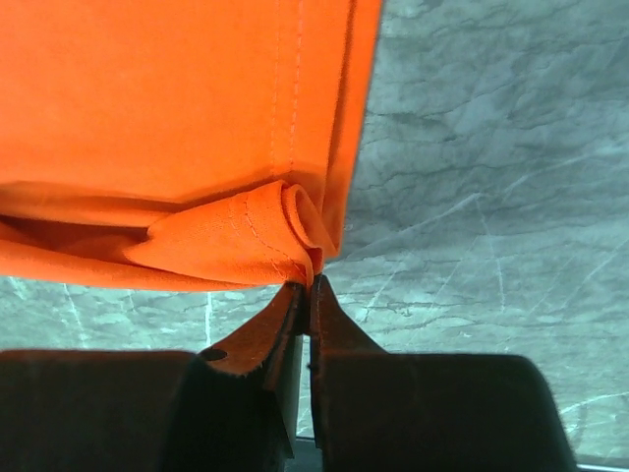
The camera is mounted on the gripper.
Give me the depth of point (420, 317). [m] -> approx. 0.179 m
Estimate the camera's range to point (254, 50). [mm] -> approx. 100 mm
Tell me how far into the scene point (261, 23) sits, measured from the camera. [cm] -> approx. 9.5 cm
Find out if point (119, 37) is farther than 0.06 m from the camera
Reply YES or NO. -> YES
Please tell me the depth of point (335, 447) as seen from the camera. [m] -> approx. 0.029 m
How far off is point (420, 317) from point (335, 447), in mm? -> approx. 158 mm
